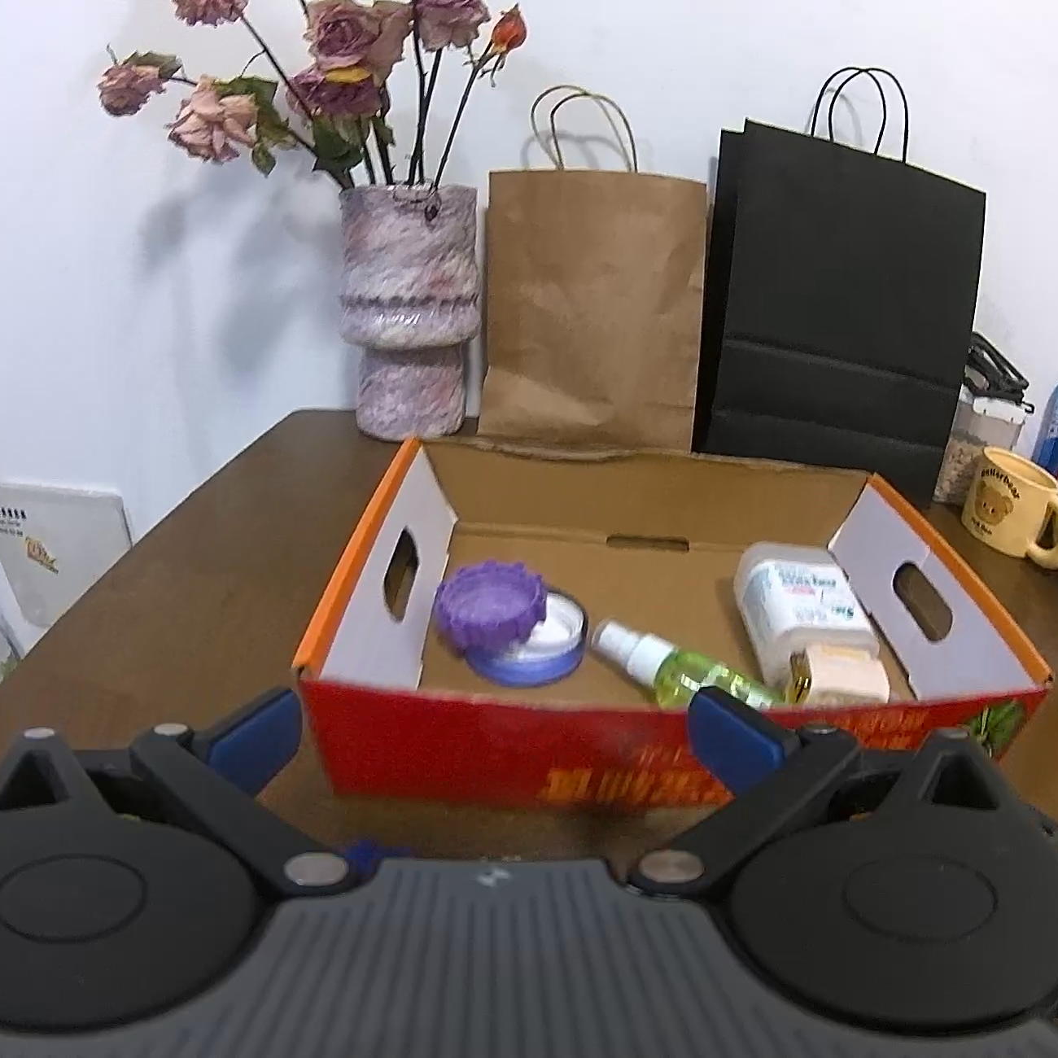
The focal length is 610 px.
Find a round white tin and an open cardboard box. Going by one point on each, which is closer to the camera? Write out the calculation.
Round white tin: at (543, 651), depth ≈ 30.0 cm
Open cardboard box: at (419, 741), depth ≈ 21.1 cm
Comparison: 21.1 < 30.0
Answer: open cardboard box
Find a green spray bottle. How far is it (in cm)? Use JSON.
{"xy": [673, 666], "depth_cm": 27.8}
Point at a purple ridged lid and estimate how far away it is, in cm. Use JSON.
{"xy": [490, 602], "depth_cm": 29.8}
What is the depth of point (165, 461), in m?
0.777
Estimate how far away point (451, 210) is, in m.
0.474
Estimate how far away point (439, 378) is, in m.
0.566
